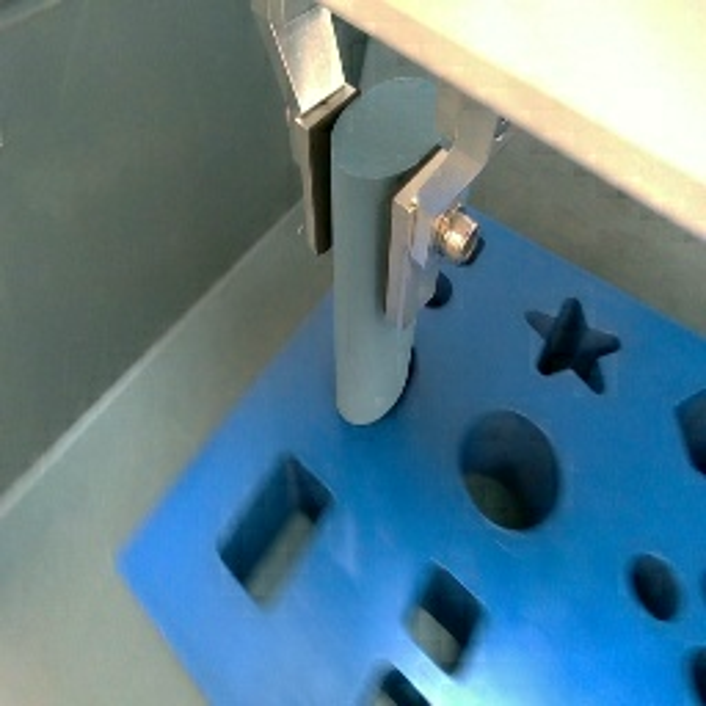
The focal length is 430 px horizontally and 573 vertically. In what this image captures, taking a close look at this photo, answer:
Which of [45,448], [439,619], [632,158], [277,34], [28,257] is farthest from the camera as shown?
[45,448]

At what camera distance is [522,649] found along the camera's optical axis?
0.490 ft

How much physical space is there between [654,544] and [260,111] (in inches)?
11.15

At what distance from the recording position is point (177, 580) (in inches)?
6.44

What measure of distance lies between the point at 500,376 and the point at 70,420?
9.48 inches

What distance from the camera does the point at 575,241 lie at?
284 millimetres

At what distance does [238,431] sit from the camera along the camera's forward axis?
0.635 ft

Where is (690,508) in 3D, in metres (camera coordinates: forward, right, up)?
(0.171, 0.139, -0.047)

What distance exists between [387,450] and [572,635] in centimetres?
8.4

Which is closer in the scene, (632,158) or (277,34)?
(632,158)

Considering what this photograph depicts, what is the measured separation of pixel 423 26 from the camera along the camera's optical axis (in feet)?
0.249

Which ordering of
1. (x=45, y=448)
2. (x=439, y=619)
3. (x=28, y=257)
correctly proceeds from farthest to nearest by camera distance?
(x=45, y=448) → (x=28, y=257) → (x=439, y=619)

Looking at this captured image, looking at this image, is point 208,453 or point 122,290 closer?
point 208,453

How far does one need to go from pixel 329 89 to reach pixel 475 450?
0.472ft

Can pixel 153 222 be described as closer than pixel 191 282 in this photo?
Yes

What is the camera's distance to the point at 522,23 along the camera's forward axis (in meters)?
0.068

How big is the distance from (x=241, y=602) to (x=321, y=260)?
0.650ft

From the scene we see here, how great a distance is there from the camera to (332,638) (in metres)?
0.153

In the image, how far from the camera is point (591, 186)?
276 mm

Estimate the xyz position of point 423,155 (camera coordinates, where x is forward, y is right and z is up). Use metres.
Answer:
(0.116, 0.021, 0.040)

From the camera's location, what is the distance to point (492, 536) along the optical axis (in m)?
0.168

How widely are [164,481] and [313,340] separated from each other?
4.09 inches

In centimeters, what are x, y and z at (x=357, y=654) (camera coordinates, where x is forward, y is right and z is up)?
(15.0, 0.4, -8.0)
